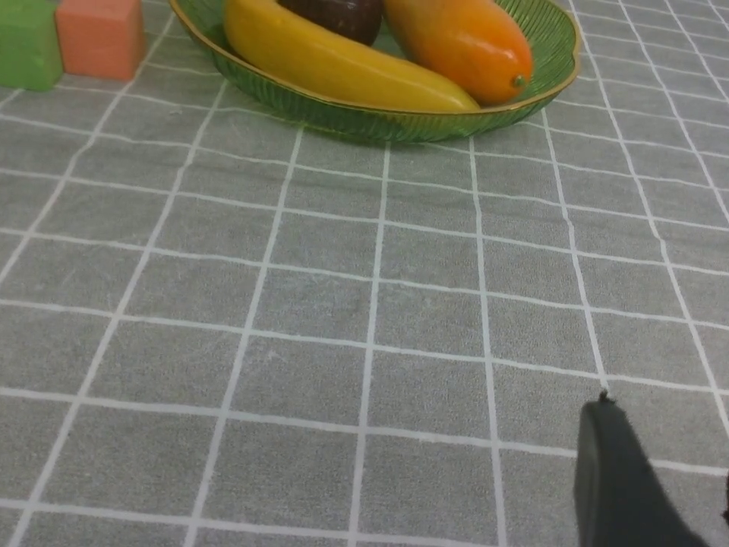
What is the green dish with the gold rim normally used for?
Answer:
It is normally used for holding or serving food such as fruit.
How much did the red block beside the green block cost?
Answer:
I can't tell from the photo.
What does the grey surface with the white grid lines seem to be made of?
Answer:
It looks like a fabric cloth with white lines on it.
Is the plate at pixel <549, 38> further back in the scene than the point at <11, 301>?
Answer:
Yes.
